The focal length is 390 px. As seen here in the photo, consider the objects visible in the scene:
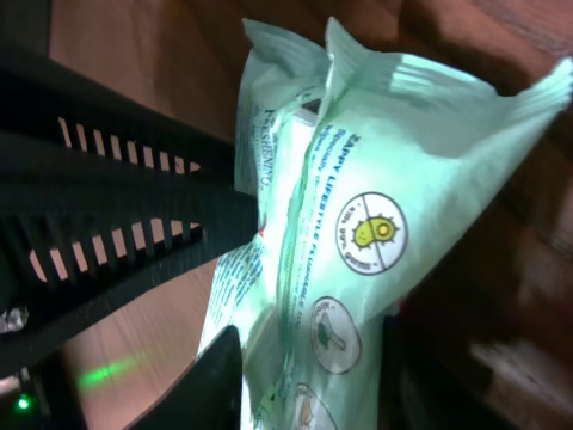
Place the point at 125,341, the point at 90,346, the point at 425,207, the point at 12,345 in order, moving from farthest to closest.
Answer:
1. the point at 90,346
2. the point at 125,341
3. the point at 12,345
4. the point at 425,207

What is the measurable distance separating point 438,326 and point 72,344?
0.377m

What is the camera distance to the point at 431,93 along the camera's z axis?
0.240 ft

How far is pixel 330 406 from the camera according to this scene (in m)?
0.081

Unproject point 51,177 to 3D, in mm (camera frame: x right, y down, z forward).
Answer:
(-47, -8, 80)

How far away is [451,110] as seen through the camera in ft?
0.230

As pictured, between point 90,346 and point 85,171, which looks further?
point 90,346

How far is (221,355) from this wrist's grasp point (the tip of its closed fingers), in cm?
2.4

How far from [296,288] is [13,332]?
0.067 meters

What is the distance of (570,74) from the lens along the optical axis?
0.206 ft

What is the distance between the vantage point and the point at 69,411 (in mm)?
393

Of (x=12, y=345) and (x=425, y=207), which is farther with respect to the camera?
(x=12, y=345)

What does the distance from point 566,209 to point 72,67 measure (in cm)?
29.3

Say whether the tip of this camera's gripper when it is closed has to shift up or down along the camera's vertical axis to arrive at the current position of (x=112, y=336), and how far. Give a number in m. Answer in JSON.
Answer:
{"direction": "down", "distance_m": 0.050}

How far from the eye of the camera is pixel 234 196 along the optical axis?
103 millimetres

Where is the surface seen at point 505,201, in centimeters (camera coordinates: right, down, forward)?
(4.3, -0.3, 7.4)

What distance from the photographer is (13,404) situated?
0.386m

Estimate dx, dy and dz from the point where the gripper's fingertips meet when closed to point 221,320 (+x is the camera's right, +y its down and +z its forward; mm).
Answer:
(-24, -2, 26)

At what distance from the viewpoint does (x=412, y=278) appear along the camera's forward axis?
0.070 metres

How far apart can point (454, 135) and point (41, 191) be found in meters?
0.079

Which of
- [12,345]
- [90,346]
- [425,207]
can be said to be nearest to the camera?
[425,207]

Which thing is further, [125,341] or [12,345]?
[125,341]

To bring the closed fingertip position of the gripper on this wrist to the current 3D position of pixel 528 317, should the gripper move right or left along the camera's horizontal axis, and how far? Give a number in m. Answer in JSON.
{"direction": "right", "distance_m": 0.044}

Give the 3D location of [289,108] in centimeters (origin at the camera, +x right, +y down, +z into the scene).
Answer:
(0.1, -2.6, 9.2)

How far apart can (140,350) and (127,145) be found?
0.164 m

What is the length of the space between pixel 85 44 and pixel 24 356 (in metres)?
0.208

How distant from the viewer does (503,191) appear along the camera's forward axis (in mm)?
74
